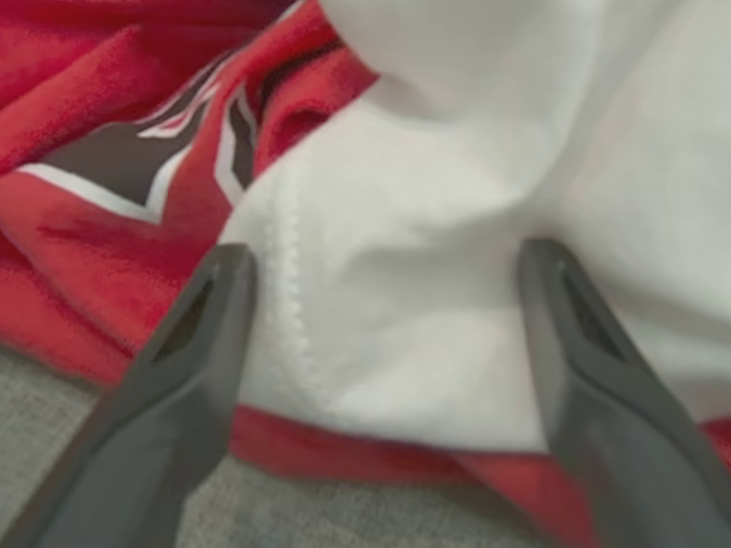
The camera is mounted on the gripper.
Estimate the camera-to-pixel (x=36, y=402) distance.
13.5 cm.
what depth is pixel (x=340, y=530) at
11.9 cm.
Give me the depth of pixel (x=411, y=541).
11.6 cm.
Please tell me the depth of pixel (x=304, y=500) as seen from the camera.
12.3 cm.
